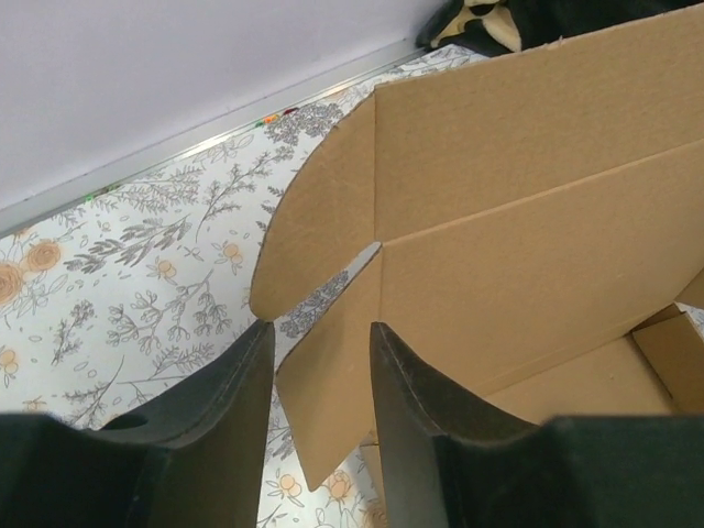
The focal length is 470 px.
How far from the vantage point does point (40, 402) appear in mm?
348

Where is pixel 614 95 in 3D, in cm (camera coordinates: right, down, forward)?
(8.4, -5.4, 15.5)

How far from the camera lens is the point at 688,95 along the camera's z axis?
6.74 inches

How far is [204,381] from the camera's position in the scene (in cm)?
9.2

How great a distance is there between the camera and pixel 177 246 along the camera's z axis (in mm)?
408

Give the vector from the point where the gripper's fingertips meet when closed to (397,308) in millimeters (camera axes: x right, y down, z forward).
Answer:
(27, -2, 47)

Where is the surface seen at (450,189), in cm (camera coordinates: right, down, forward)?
(3.2, -2.4, 15.5)

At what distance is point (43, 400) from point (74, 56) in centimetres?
26.2

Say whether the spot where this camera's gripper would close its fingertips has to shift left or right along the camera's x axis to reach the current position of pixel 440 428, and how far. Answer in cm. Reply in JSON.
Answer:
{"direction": "right", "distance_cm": 2.2}

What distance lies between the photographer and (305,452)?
222 mm

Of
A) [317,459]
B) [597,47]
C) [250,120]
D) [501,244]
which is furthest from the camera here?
[250,120]

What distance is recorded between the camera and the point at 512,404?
38.2 centimetres

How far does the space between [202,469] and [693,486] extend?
2.12 inches

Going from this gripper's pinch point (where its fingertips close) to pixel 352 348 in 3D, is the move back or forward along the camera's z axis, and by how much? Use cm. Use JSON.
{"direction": "forward", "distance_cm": 4.4}

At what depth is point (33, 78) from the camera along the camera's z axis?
337 millimetres

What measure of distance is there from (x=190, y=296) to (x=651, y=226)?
1.070ft

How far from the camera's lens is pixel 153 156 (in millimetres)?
452

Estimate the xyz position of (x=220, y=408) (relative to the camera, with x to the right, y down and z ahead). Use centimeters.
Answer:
(-2.2, 2.4, 7.8)

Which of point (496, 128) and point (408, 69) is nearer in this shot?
point (496, 128)

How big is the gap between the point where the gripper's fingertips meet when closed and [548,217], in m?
0.105

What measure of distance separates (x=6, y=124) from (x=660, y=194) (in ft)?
1.441

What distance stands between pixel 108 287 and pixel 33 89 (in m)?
0.161

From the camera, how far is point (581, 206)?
0.646 feet

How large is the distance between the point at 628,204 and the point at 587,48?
3.95 inches

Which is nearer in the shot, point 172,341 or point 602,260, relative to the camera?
point 602,260

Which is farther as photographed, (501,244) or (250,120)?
(250,120)

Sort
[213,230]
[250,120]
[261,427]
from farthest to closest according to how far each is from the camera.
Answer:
1. [250,120]
2. [213,230]
3. [261,427]
